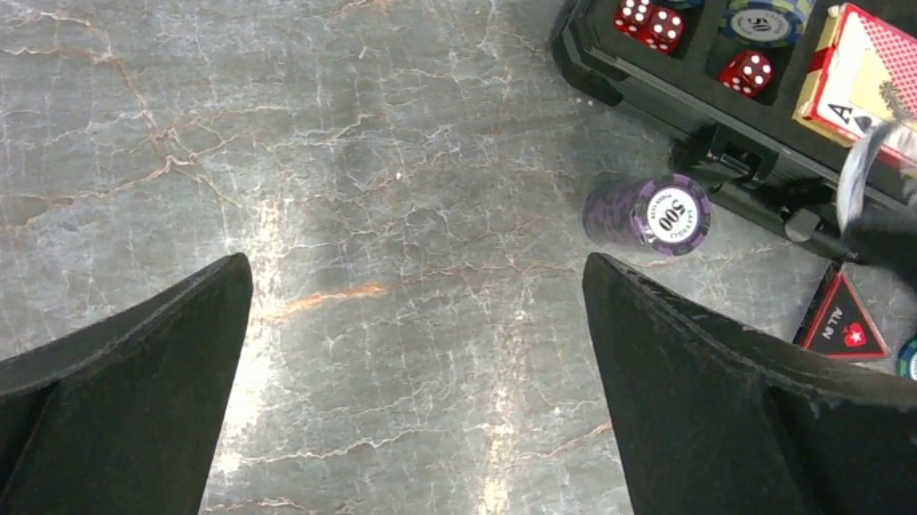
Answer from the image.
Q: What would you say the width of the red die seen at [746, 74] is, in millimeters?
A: To grasp the red die seen at [746, 74], the gripper must open about 21 millimeters.
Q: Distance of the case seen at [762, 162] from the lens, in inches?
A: The case seen at [762, 162] sits 11.2 inches from the camera.
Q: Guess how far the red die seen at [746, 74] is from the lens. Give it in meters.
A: The z-distance from the camera to the red die seen at [746, 74] is 0.290 meters.
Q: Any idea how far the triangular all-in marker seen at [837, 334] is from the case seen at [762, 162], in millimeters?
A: The distance separating the triangular all-in marker seen at [837, 334] and the case seen at [762, 162] is roughly 145 millimeters.
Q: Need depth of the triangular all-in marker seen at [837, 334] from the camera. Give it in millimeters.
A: The triangular all-in marker seen at [837, 334] appears at a camera distance of 348 millimeters.
